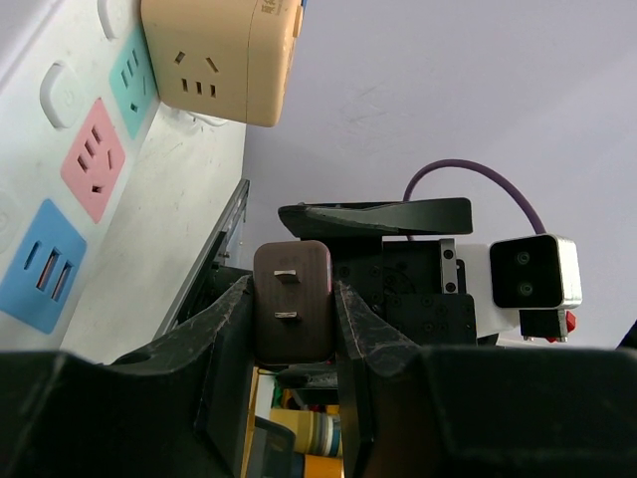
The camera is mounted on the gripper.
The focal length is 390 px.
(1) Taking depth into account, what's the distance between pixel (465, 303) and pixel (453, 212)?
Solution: 5.2 cm.
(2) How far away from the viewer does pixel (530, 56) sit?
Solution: 63.1 cm.
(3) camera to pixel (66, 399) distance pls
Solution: 4.1 cm.
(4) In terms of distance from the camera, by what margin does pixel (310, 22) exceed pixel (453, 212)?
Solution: 39.5 cm.
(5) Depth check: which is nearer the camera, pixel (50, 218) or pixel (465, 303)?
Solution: Pixel (50, 218).
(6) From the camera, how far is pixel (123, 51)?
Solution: 14.5 cm.
